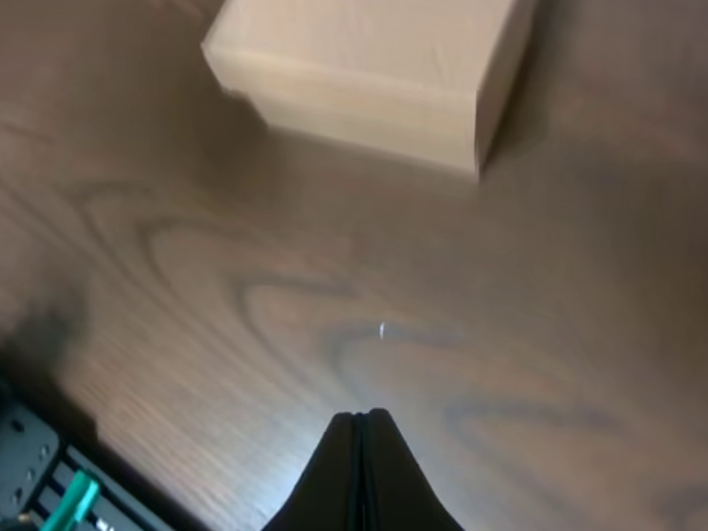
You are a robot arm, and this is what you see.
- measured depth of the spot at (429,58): 29.2 cm
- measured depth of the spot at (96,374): 41.8 cm
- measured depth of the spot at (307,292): 38.7 cm
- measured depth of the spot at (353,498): 6.9 cm
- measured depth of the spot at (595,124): 36.2 cm
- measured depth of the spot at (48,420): 40.3 cm
